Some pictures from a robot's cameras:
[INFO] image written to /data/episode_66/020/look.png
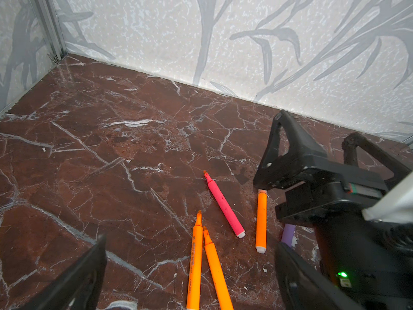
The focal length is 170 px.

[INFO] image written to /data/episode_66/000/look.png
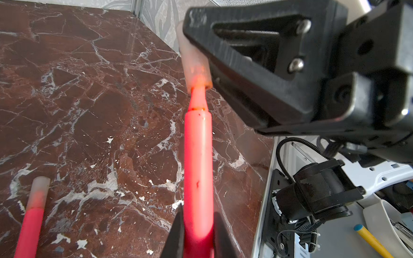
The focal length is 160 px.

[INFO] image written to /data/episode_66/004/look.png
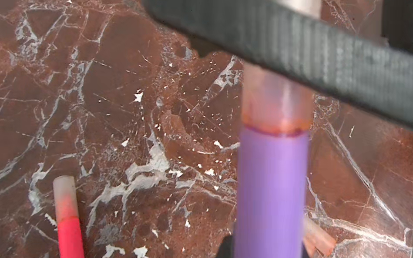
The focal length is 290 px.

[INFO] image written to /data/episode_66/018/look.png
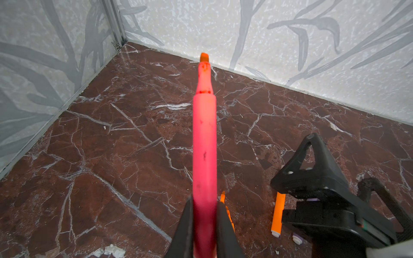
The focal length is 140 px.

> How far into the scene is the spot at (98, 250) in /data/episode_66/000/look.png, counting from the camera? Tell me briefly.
Depth: 18.4 centimetres.
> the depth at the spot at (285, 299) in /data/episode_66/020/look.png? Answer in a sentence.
Its depth is about 8.8 centimetres.
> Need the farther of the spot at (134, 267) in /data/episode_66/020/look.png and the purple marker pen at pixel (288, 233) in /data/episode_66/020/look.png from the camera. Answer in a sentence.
That would be the purple marker pen at pixel (288, 233) in /data/episode_66/020/look.png.
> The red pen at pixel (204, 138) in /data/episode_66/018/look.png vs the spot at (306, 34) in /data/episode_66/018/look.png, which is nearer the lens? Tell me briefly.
Going with the red pen at pixel (204, 138) in /data/episode_66/018/look.png.
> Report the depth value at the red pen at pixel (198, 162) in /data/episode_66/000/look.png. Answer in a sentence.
The depth is 7.8 centimetres.
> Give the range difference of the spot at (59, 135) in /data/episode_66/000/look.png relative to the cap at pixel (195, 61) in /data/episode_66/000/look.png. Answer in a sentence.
I'd say 14.4 centimetres.
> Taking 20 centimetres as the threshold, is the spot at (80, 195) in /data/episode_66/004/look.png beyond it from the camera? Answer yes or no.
yes
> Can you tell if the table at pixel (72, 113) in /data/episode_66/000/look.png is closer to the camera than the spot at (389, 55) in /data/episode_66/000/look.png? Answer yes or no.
no
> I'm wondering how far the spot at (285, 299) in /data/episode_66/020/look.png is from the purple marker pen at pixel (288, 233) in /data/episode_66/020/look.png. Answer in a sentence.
They're about 25.1 centimetres apart.
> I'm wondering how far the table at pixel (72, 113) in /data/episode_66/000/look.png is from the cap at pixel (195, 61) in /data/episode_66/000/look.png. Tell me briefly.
Best guess: 28.4 centimetres.
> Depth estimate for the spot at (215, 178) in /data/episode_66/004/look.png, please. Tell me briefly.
Looks like 29.5 centimetres.
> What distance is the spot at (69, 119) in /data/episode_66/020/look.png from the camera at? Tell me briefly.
31.7 centimetres or so.
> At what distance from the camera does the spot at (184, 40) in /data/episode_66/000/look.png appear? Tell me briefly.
Roughly 9.0 centimetres from the viewpoint.
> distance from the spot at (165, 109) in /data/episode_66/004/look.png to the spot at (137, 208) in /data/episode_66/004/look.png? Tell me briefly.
Best guess: 9.6 centimetres.
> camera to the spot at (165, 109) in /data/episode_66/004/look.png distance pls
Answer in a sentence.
It's 32.8 centimetres away.
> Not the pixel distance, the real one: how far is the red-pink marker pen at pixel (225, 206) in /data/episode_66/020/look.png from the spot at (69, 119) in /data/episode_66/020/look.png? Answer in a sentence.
I get 33.3 centimetres.
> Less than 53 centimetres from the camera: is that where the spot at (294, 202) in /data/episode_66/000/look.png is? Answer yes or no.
yes
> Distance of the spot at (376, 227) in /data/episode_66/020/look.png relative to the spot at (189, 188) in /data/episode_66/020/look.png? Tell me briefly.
About 23.4 centimetres, straight-line.
